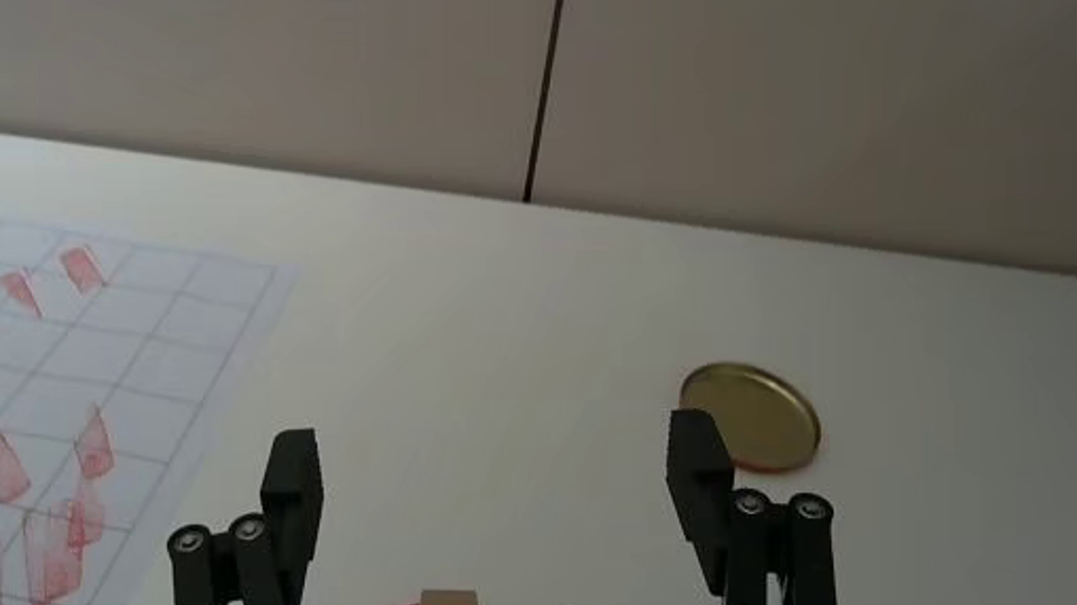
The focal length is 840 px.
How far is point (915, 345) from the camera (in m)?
0.453
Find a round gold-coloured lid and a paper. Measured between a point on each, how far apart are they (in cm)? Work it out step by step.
Round gold-coloured lid: pixel (762, 415), depth ≈ 39.8 cm
Paper: pixel (15, 383), depth ≈ 36.0 cm
Offset across the image ≈ 33.9 cm
Depth offset = 39.8 - 36.0 = 3.8 cm
Straight-line distance = √(offset across the image² + depth offset²) = √(33.9² + 3.8²) = 34.1 cm
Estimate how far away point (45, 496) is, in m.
0.321
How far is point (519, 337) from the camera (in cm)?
42.3
